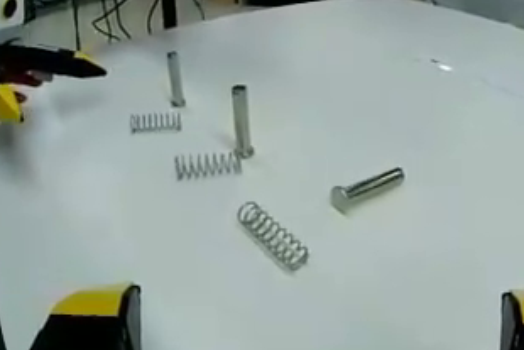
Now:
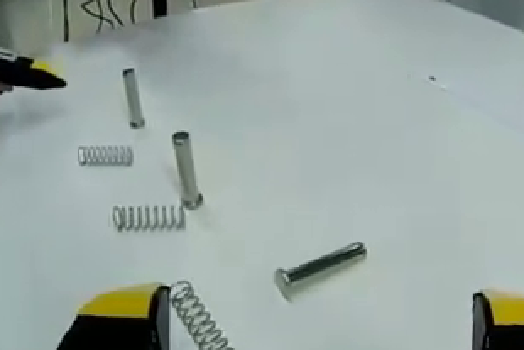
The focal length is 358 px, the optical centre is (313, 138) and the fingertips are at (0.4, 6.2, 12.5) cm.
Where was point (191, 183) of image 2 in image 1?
[245, 133]
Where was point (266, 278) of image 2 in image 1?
[324, 197]
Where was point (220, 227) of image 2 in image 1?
[274, 167]
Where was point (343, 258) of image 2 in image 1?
[387, 180]
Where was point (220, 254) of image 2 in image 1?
[279, 185]
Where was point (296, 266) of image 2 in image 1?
[351, 185]
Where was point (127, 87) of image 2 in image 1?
[170, 68]
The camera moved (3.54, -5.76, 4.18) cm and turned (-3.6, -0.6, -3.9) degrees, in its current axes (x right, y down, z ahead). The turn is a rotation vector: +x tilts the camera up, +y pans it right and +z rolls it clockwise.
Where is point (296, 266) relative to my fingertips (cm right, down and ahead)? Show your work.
Same point in image 1: (351, 185)
Lens distortion: small
With the camera's turn undone = (351, 185) rotated by (3.6, 0.6, 3.9) degrees = (352, 165)
Parallax in y = 165 - 266 = -101 px
Pixels from centre = 165 - 138 = 27 px
Depth = (focal length * move down - pixels from centre * move ahead) / parallax = (358 * (-5.76) - 27 * 4.18) / (-101) = (-2062.08 - 112.86) / (-101) = -2174.94 / (-101) = 21.5 cm
Right of the camera: about -1.1 cm
Down from the camera: about 8.1 cm
Offset = (right, down, depth) - fingertips = (-1.1, 8.1, 21.5) - (0.4, 6.2, 12.5) = (-1.5, 1.9, 9.0) cm
Between the fingers? no
